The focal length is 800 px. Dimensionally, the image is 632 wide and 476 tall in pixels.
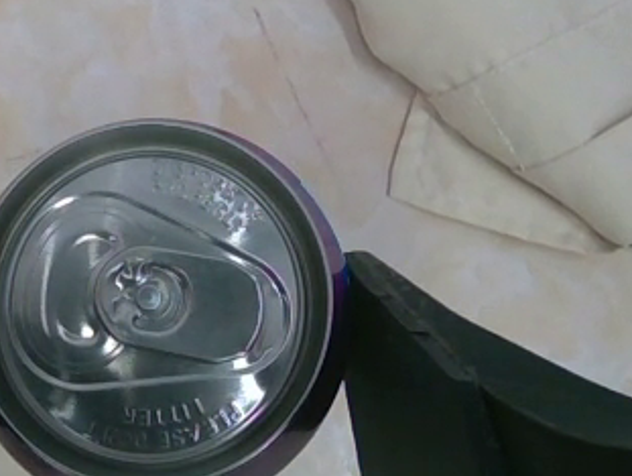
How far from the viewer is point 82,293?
114 millimetres

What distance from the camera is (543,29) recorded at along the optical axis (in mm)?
256

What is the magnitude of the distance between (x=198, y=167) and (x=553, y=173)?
168 mm

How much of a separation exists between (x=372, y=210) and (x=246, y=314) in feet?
0.520

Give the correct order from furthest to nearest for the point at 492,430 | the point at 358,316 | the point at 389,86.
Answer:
the point at 389,86
the point at 358,316
the point at 492,430

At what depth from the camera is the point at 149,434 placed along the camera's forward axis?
0.114 metres

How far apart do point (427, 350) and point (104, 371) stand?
4.5cm

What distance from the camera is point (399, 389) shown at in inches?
4.81

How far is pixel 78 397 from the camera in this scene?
0.370 ft

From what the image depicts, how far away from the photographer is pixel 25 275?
11.3 cm

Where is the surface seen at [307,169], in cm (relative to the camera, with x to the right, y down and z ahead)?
(-0.3, -2.3, 27.1)

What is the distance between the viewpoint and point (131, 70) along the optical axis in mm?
267

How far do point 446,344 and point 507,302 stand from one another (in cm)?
17.3

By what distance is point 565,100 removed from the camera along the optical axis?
255mm

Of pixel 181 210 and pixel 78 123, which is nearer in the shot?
pixel 181 210

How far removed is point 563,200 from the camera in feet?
0.875

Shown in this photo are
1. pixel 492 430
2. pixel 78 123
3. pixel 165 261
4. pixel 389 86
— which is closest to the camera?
pixel 492 430

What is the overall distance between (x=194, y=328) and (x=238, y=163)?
2.6cm

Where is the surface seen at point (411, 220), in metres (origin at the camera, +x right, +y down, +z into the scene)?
(0.031, -0.006, 0.274)

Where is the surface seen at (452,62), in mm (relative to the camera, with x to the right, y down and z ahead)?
(43, -56, 260)

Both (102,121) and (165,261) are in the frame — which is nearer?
(165,261)
